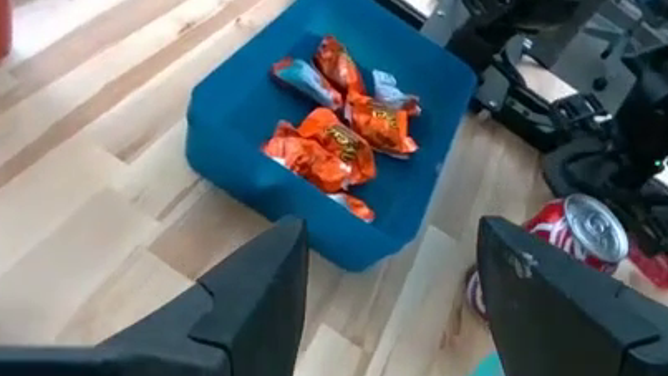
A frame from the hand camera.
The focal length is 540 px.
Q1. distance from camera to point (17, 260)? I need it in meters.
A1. 0.328 m.

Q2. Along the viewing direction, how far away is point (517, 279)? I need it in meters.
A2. 0.087 m.

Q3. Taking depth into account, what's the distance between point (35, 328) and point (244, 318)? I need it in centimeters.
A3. 29.9 cm.

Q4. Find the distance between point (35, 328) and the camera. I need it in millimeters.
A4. 313 mm.

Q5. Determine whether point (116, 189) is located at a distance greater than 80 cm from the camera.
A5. Nope.

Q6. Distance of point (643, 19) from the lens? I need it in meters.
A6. 2.819 m.

